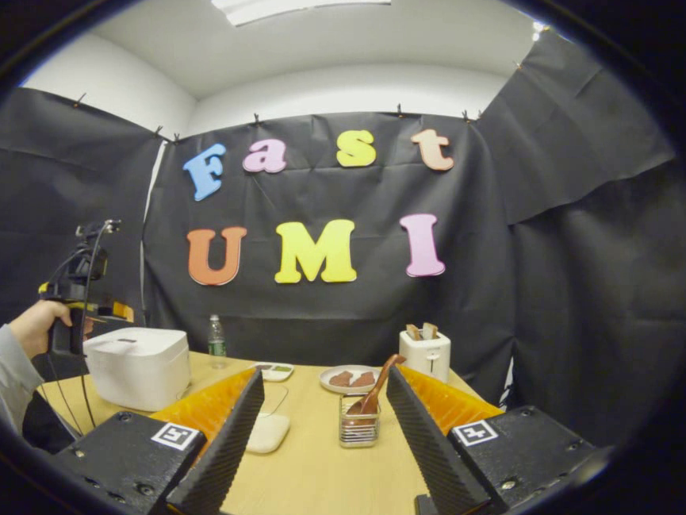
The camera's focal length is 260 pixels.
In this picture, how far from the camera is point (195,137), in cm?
roughly 123.1cm
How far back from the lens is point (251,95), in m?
roughly 1.730m
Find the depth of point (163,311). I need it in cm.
roughly 99.9cm
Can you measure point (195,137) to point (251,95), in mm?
roughly 941mm
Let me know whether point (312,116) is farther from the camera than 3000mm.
no
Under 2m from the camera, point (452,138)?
yes
